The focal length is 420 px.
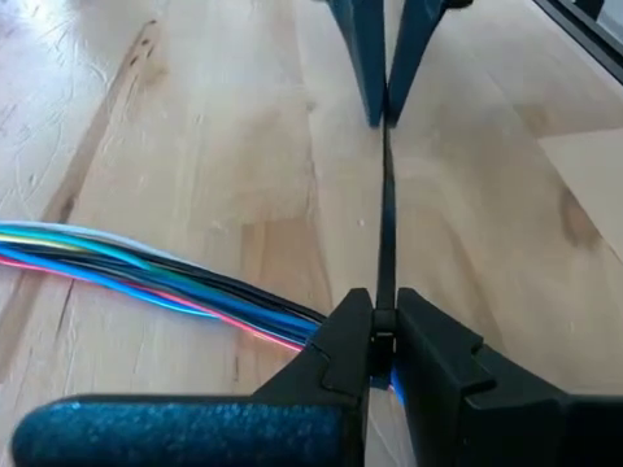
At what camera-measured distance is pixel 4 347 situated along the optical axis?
0.408ft

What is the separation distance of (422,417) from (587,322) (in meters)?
0.067

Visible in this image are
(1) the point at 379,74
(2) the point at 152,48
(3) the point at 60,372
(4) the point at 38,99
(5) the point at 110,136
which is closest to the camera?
(3) the point at 60,372

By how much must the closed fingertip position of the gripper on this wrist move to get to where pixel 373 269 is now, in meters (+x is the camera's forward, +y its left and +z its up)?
(0.019, -0.002, 0.009)

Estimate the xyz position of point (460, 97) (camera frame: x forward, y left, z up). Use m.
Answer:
(0.177, -0.064, 0.059)

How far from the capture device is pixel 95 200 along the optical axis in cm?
16.0

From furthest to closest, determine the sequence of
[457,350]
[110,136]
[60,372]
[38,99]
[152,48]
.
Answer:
[152,48] → [38,99] → [110,136] → [60,372] → [457,350]

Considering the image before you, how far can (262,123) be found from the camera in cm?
18.0

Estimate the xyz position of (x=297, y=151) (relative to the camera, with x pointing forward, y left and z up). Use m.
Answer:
(0.166, 0.005, 0.032)

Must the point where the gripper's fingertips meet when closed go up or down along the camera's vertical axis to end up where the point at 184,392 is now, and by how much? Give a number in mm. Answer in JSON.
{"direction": "down", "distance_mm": 21}

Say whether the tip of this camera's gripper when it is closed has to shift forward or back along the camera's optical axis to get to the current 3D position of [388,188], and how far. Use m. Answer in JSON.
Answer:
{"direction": "forward", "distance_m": 0.038}

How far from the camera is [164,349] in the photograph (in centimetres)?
11.7

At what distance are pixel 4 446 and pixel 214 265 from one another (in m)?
0.068

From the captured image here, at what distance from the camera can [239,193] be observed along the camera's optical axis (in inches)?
6.07

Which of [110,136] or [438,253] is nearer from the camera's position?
[438,253]

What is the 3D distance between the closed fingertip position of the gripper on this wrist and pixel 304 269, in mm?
30

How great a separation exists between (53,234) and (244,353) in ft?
0.260

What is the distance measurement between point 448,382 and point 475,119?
0.443 ft

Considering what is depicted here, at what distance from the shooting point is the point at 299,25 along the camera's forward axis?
9.22 inches

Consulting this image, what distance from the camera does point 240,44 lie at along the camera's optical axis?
226mm

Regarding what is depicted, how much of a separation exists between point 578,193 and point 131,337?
14.9 cm

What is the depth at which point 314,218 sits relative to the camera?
0.143 metres

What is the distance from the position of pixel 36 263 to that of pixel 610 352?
0.557ft

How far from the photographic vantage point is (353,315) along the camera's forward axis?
86 mm

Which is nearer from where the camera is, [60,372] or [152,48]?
[60,372]

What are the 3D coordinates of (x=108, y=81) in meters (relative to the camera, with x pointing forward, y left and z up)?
(0.215, 0.101, 0.076)

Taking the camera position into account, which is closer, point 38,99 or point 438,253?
point 438,253
